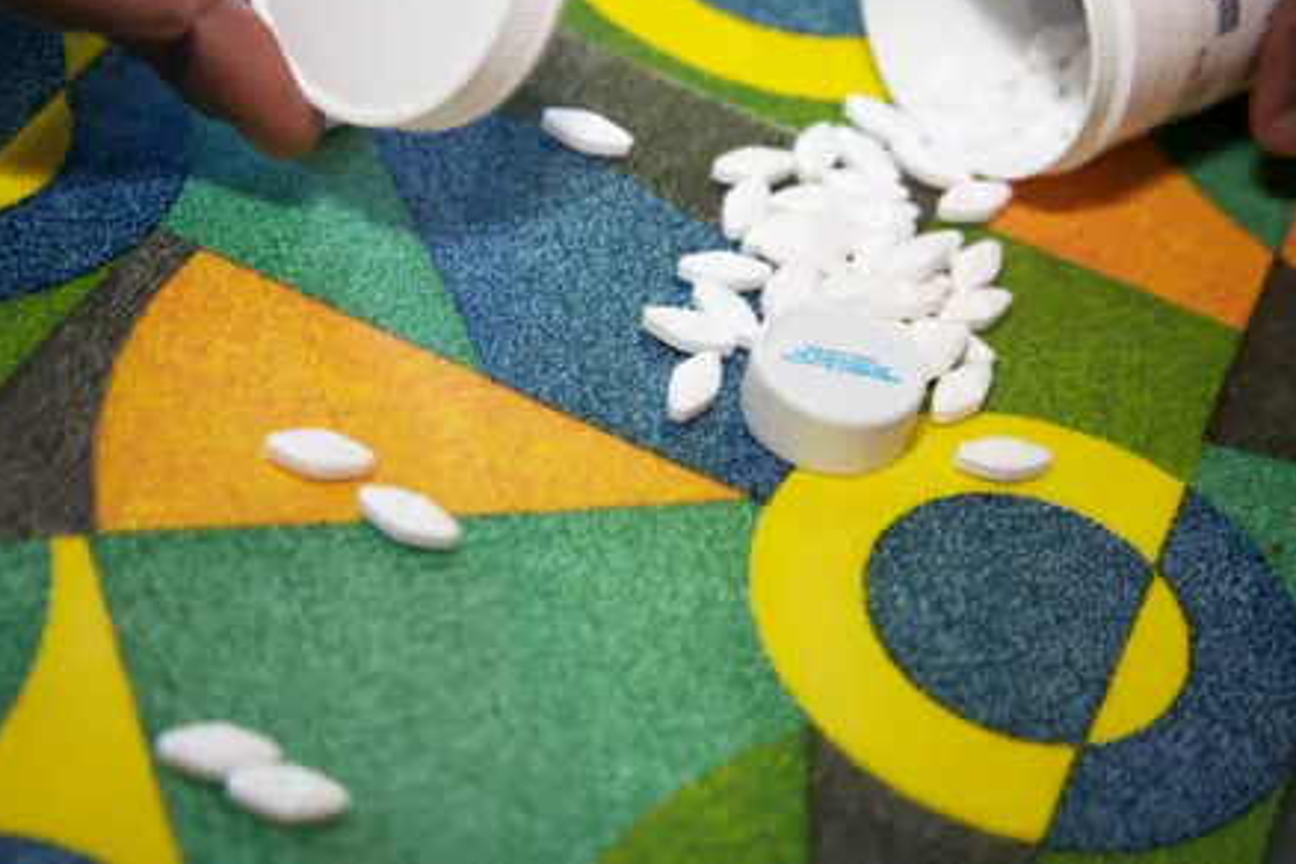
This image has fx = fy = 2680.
Measure how far the oval white pill near (x=288, y=794) and the white pill near (x=214, y=750) are from each other. roughly 1.2 cm
Ignore everything else; how wide is the oval white pill near (x=288, y=794)? Best guess: 0.8 cm.
Okay, and how long is the oval white pill near (x=288, y=794)? About 1.6 cm.
I'd like to know the width of the white pill near (x=214, y=750). I'd estimate 0.8 cm.
